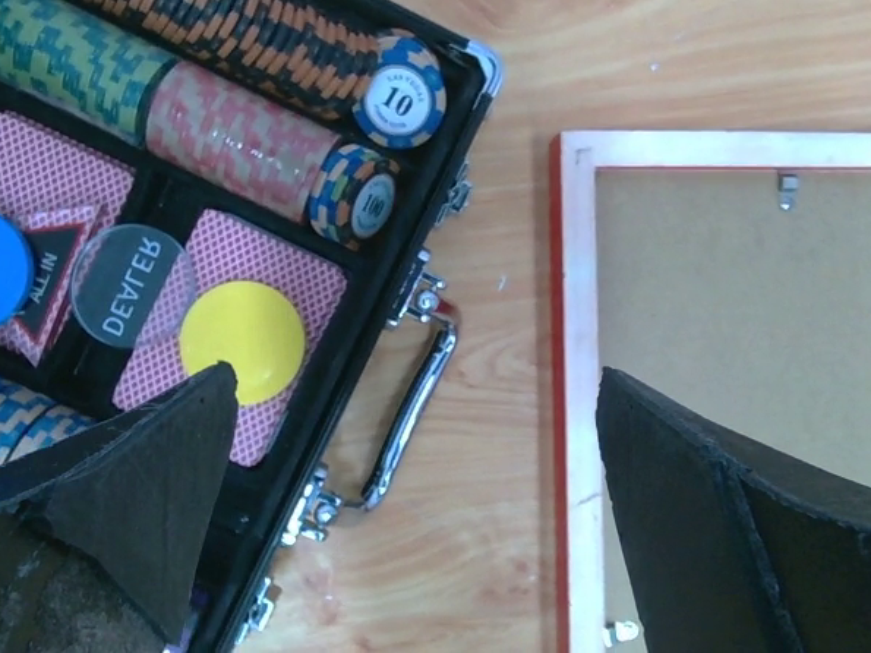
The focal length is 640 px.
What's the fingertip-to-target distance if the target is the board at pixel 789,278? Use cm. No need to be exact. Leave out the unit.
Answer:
23
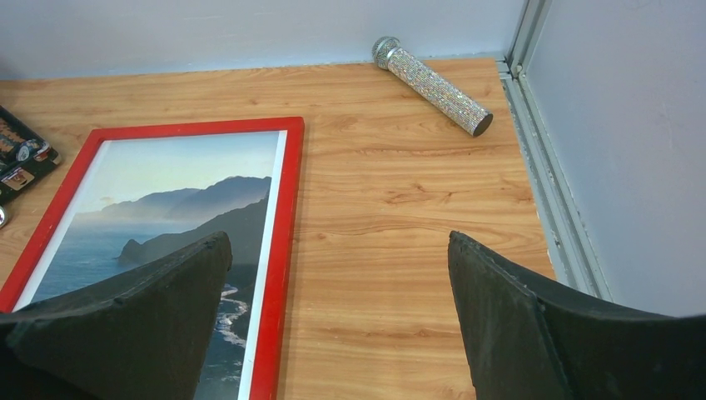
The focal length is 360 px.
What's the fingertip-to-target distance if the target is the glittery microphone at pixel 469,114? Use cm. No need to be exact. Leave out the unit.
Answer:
39
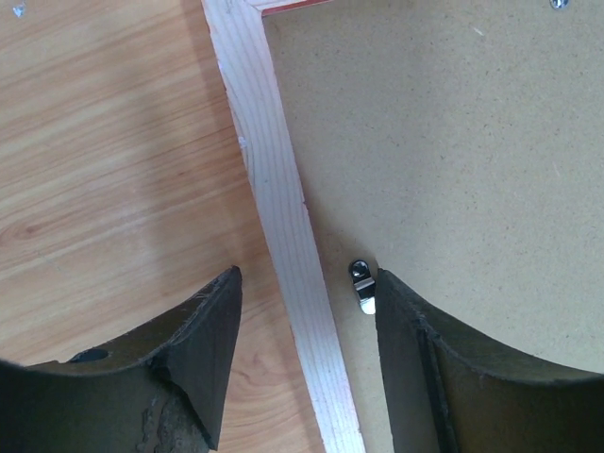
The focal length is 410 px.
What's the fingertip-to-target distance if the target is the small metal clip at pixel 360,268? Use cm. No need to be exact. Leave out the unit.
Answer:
2
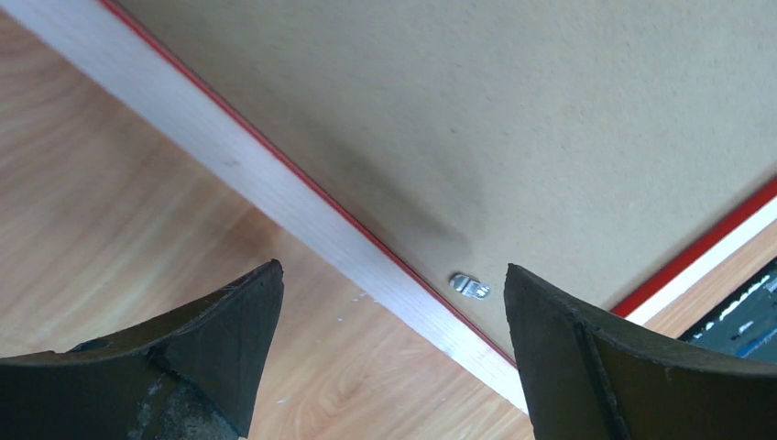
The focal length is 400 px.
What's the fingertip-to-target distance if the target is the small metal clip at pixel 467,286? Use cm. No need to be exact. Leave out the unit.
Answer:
5
